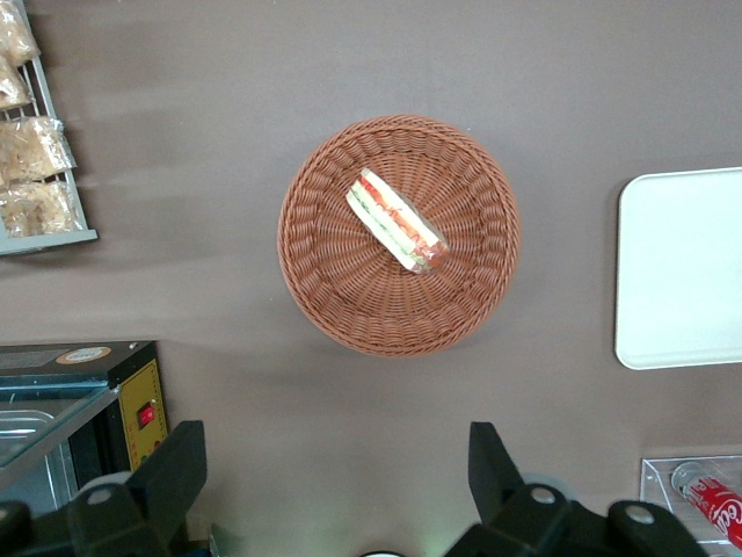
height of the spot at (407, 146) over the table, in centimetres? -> Its height is 2.5 centimeters.
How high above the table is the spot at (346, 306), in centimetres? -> Its height is 1.9 centimeters.
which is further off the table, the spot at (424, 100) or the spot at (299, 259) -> The spot at (299, 259) is higher.
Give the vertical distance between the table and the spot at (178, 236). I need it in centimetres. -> Its height is 0.0 centimeters.
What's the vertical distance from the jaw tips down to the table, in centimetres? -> The tips are 45.1 centimeters up.
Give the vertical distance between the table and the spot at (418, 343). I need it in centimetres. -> Its height is 4.7 centimeters.
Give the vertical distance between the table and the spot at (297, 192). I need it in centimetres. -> It's 5.7 centimeters up.
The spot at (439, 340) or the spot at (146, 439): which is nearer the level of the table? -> The spot at (439, 340) is lower.
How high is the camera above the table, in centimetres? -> It's 60.1 centimeters up.
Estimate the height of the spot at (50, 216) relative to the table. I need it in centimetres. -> Its height is 4.0 centimeters.
